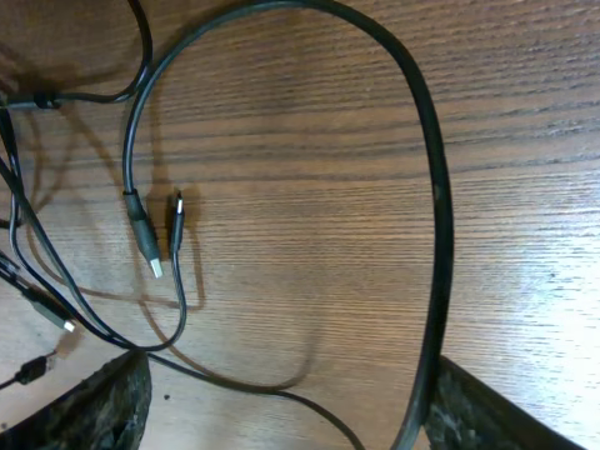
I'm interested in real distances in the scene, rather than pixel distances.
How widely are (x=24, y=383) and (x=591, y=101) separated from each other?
1.281 feet

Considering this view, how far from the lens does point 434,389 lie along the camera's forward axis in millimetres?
88

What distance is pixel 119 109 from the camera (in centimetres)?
18.0

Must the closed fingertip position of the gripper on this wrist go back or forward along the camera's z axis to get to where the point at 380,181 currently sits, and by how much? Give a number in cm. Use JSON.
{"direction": "forward", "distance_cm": 6.9}

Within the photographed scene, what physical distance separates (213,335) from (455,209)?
15.3cm

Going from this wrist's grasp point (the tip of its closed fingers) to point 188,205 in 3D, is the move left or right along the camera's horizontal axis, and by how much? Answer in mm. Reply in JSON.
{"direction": "left", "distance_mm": 52}

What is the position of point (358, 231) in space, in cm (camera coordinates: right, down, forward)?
(2.5, 0.3, 17.8)

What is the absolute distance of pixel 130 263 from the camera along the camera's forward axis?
0.23 m

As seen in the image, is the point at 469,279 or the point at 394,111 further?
the point at 469,279

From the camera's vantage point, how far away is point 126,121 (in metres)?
0.18

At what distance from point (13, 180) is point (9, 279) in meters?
0.08

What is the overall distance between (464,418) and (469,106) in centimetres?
10.6

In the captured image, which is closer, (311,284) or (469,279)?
(469,279)

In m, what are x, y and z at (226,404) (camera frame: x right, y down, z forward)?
(-0.048, 0.118, 0.266)

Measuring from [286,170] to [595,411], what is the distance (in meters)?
0.18

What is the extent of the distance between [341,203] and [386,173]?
0.076 feet

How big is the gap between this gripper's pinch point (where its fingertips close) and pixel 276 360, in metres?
0.14

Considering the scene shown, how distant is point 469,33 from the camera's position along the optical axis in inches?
5.17

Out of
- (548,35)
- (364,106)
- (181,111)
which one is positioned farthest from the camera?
(181,111)

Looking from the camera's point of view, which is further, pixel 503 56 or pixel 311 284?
pixel 311 284

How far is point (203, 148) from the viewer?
178 millimetres

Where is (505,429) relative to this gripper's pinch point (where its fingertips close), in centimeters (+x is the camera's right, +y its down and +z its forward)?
(3.4, -0.4, -3.3)

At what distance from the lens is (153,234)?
0.661 ft

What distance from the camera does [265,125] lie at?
16.5 centimetres

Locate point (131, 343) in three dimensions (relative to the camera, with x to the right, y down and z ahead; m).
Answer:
(-0.110, 0.077, 0.262)

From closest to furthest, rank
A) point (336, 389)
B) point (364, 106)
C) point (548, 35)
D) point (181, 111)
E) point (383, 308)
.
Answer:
point (548, 35) < point (364, 106) < point (181, 111) < point (383, 308) < point (336, 389)

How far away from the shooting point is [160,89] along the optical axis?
0.557 feet
